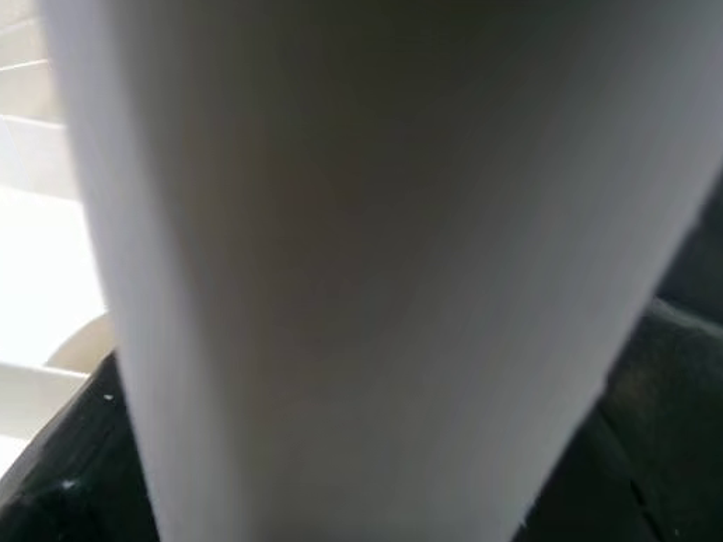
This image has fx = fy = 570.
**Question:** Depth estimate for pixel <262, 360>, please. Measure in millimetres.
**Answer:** Close to 73 millimetres.

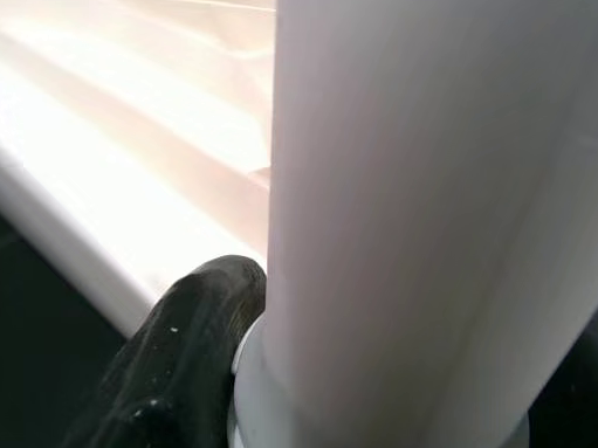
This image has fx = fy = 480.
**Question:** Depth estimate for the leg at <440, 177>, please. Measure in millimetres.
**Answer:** Close to 47 millimetres.

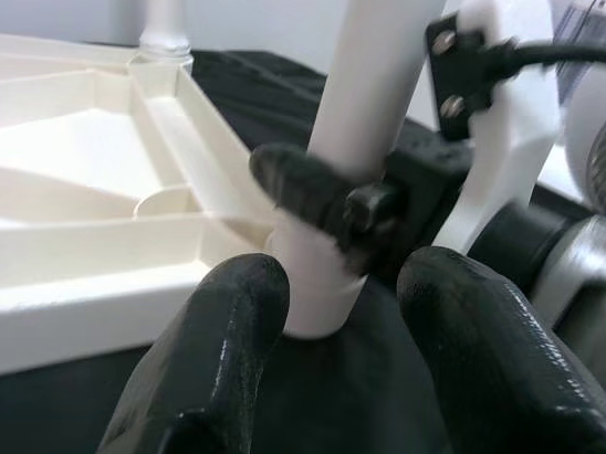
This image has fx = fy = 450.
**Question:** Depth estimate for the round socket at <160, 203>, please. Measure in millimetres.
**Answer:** Close to 248 millimetres.

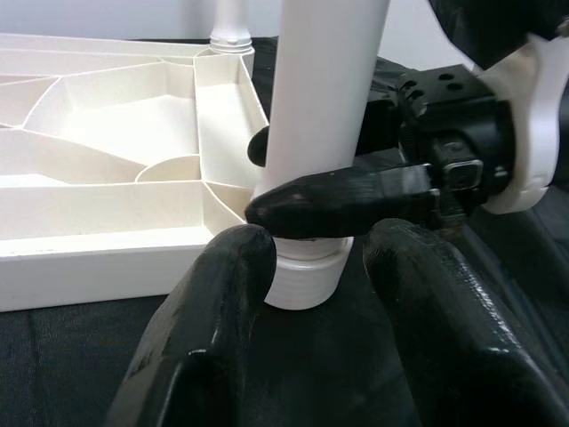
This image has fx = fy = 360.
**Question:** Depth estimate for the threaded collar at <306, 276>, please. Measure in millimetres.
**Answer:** Close to 169 millimetres.

